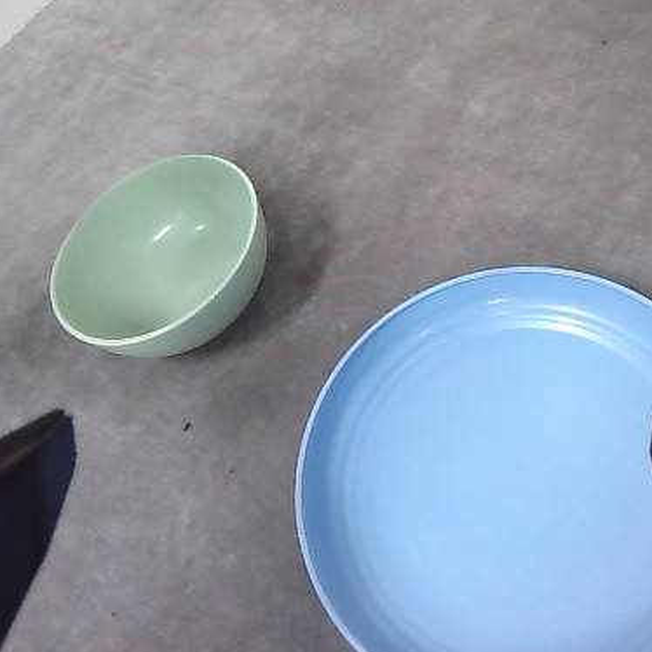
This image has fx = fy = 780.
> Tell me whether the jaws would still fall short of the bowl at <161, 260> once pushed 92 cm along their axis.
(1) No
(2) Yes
1
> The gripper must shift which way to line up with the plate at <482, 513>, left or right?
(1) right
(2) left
1
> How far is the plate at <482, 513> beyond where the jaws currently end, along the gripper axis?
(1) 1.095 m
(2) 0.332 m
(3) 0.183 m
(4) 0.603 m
3
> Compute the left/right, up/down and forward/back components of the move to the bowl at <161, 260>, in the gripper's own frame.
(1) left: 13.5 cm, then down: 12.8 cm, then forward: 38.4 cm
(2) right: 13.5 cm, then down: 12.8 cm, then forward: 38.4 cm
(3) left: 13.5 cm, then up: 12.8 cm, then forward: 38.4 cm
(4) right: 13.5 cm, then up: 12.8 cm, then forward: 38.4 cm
1
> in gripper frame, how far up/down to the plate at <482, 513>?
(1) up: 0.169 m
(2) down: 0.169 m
2
